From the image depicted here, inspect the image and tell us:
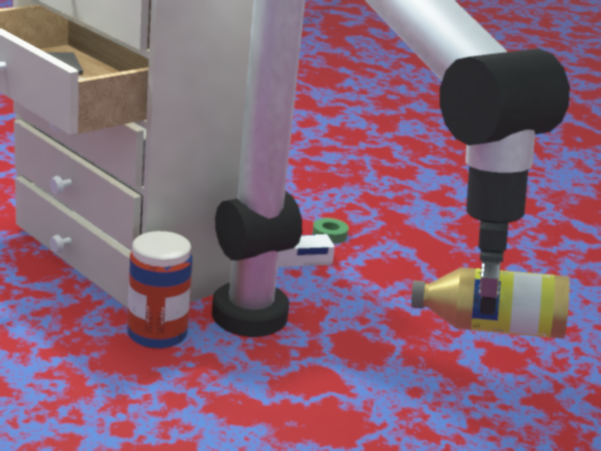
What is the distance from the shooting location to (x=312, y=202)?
197.7 cm

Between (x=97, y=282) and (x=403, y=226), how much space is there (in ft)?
1.98

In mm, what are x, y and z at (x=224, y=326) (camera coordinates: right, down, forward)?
(-111, 149, 1539)

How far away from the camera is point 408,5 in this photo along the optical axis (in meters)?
1.11

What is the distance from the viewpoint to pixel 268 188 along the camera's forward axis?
145.5cm

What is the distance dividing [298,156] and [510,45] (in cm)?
118.7

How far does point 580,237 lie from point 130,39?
98.9cm

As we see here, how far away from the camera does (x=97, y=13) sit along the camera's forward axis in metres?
1.42

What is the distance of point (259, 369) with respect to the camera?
146.6 cm

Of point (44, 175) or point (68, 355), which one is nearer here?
point (68, 355)

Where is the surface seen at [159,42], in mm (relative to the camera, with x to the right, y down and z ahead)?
(-185, -239, 1366)

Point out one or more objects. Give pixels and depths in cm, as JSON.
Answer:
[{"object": "jar", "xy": [159, 289], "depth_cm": 143.5}]

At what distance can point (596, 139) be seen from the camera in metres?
2.45

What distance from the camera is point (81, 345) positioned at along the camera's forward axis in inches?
58.03

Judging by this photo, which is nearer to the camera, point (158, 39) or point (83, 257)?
point (158, 39)

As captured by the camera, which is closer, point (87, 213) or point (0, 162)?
point (87, 213)

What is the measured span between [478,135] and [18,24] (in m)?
0.86

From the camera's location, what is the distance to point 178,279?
56.69 inches
